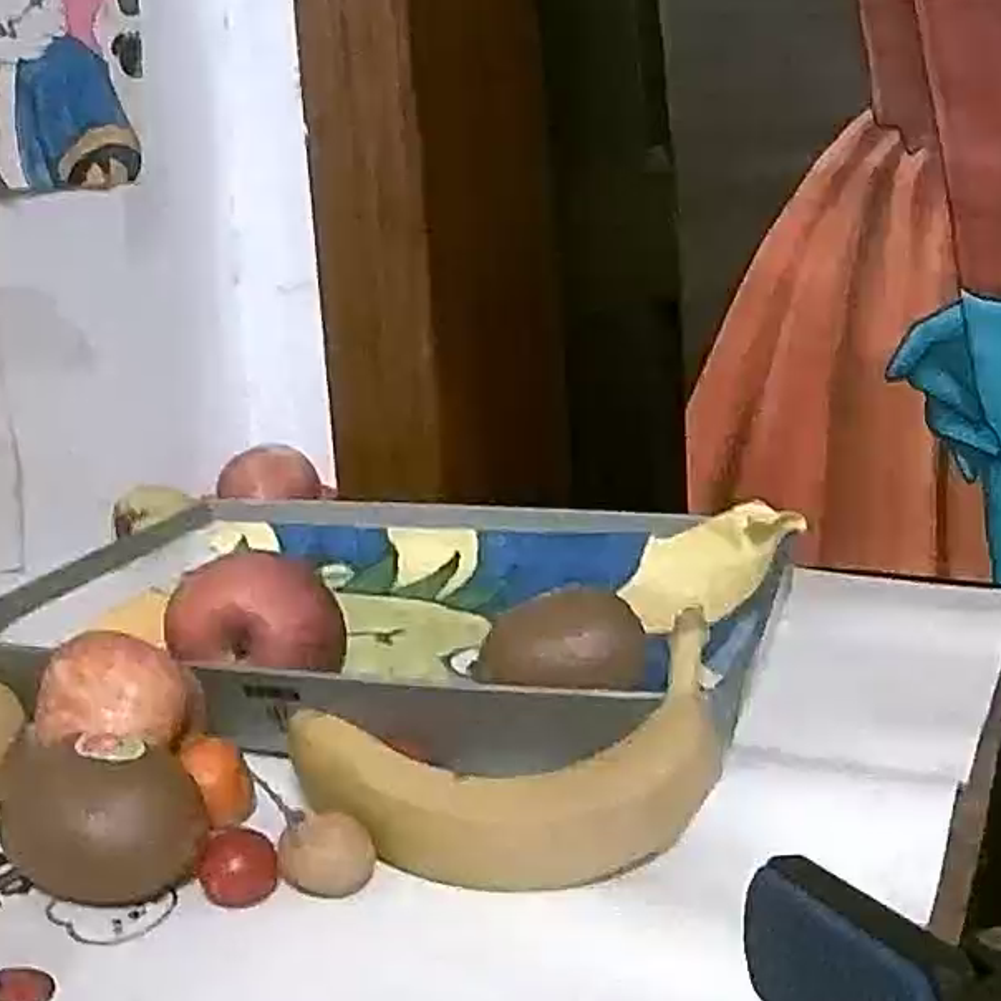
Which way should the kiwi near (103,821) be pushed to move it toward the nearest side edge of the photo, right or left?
left
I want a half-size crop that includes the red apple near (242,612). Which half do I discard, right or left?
right
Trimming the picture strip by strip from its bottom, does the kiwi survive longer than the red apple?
no
